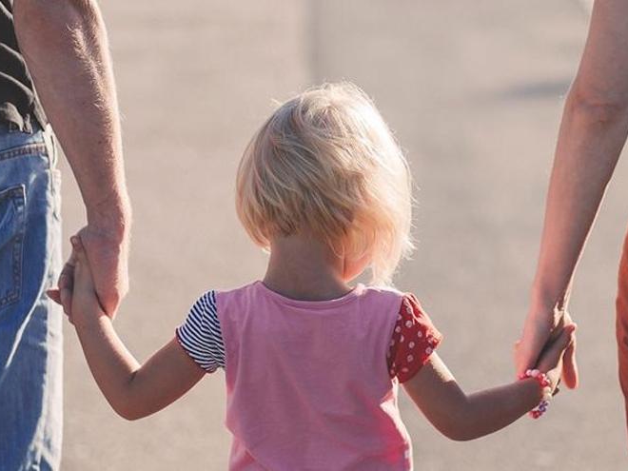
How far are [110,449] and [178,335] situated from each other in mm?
4922

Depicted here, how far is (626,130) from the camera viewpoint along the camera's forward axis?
20.5ft

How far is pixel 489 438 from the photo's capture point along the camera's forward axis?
1079 cm

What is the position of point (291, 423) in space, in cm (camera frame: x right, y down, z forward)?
(-4, 33, 566)

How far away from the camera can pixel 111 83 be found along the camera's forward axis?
6262mm

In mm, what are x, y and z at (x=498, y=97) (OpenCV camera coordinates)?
(1213, -909, 21326)

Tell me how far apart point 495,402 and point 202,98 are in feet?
52.4

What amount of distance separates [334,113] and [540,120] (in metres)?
14.4

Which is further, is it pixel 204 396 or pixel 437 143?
pixel 437 143

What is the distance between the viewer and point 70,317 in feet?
20.0

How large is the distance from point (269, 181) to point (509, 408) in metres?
0.66

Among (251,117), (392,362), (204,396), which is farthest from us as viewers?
(251,117)

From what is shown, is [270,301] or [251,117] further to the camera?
[251,117]

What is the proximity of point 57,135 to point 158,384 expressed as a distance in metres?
0.61

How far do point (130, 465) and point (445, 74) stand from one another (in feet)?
41.9

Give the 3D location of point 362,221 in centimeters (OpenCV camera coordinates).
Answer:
(8, -3, 568)

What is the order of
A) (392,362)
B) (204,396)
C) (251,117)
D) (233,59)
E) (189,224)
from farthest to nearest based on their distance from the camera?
(233,59)
(251,117)
(189,224)
(204,396)
(392,362)

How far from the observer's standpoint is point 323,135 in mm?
5703

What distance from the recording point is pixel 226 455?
34.8ft

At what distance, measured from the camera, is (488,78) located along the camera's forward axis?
2255cm

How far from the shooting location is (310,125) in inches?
226

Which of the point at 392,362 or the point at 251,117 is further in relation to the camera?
the point at 251,117

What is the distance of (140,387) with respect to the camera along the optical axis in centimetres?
584
